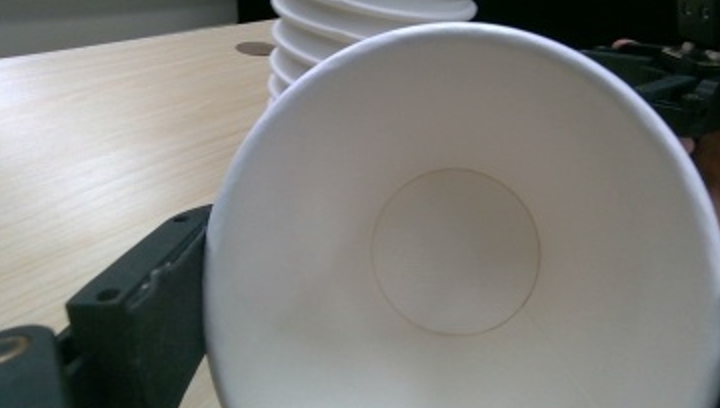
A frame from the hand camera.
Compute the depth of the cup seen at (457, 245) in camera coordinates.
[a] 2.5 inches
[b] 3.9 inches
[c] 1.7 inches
[b] 3.9 inches
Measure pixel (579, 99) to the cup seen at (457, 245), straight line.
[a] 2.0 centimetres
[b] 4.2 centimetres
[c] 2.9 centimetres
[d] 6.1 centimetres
[b] 4.2 centimetres
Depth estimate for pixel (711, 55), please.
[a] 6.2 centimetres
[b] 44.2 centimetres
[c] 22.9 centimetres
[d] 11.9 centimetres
[c] 22.9 centimetres
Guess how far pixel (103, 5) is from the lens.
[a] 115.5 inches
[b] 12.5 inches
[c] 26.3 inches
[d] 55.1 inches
[d] 55.1 inches
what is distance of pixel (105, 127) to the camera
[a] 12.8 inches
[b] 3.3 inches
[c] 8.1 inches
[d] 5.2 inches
[a] 12.8 inches
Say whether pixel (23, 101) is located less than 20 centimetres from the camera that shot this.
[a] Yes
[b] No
[b] No
